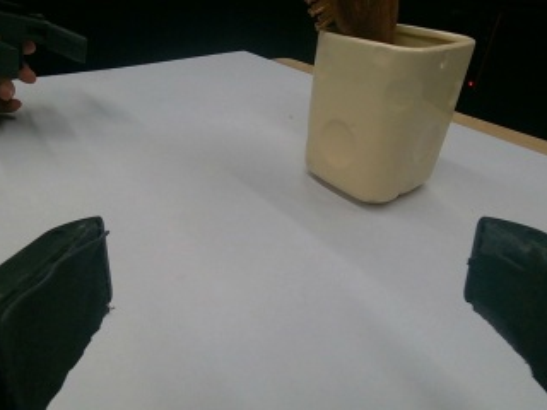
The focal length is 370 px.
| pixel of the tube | not visible |
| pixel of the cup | (385, 111) |
